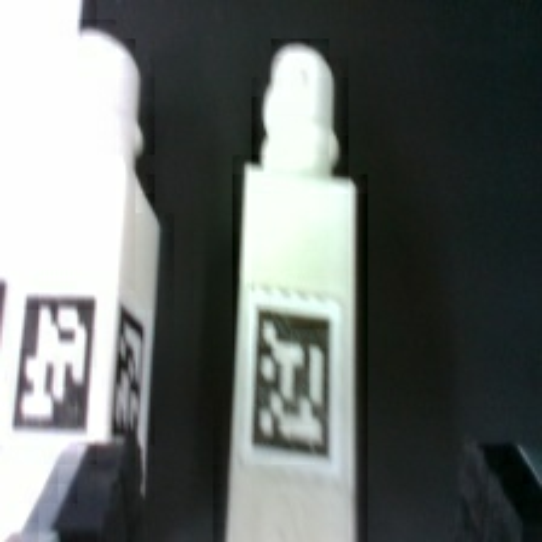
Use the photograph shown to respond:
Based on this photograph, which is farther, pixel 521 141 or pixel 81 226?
pixel 521 141

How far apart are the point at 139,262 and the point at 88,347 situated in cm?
2.2

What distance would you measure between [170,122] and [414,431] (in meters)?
0.10

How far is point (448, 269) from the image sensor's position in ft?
0.44

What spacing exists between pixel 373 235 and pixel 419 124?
0.03 metres

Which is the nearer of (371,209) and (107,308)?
(107,308)

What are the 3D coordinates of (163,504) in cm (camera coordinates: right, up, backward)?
(-3.5, -4.2, -12.1)

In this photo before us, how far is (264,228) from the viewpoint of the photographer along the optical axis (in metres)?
0.10

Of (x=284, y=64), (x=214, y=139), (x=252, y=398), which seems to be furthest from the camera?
(x=214, y=139)

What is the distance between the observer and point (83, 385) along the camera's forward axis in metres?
0.10

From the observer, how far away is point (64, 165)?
0.353 ft

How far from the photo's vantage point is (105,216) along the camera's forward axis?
105mm

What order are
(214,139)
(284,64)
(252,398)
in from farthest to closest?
(214,139)
(284,64)
(252,398)

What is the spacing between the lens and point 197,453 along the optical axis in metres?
0.12

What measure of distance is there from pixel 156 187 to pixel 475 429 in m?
0.12

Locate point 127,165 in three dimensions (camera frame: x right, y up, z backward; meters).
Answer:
(-0.042, 0.016, -0.110)

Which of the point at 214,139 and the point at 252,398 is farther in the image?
the point at 214,139

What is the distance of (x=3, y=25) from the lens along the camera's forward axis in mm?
147

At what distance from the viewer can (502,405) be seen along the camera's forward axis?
0.13 m

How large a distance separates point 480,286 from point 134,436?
117 mm

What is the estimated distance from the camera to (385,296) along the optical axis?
132 mm

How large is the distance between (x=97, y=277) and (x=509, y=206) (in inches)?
5.35

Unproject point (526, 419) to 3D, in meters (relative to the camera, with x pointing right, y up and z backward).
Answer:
(0.082, -0.028, -0.125)
